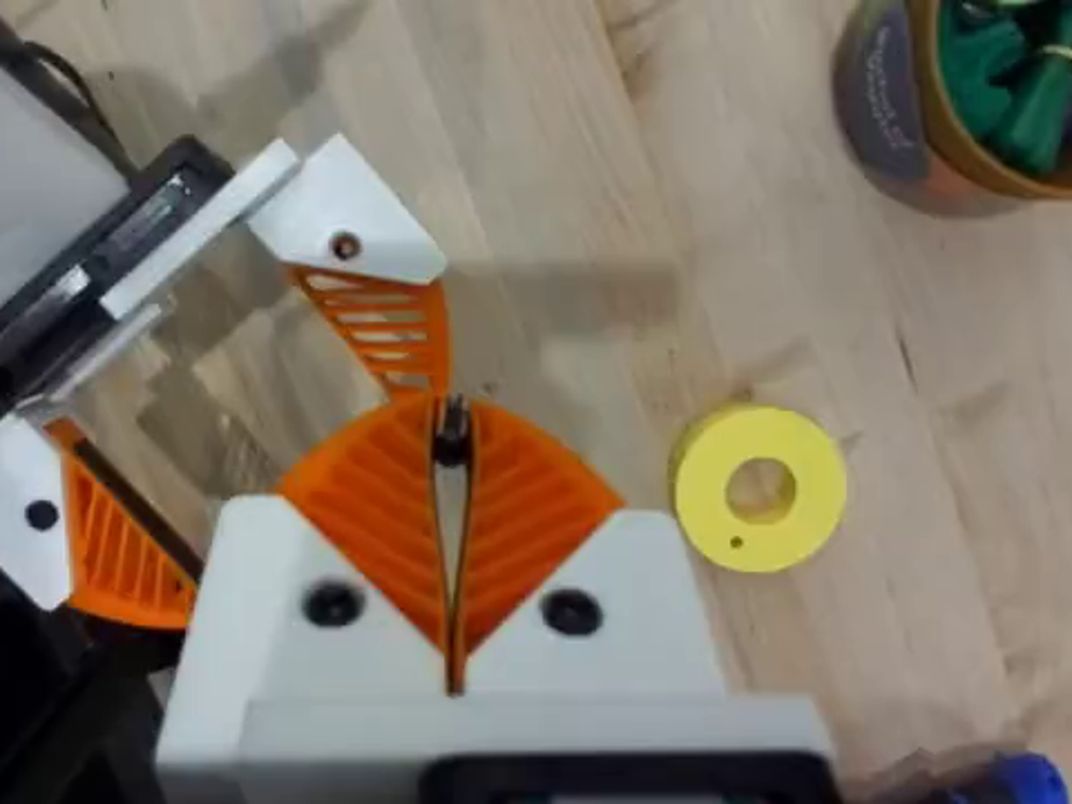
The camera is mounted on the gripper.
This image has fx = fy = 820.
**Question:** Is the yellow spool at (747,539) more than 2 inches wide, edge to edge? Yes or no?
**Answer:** Yes

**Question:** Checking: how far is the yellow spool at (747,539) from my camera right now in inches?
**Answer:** Around 16.9 inches

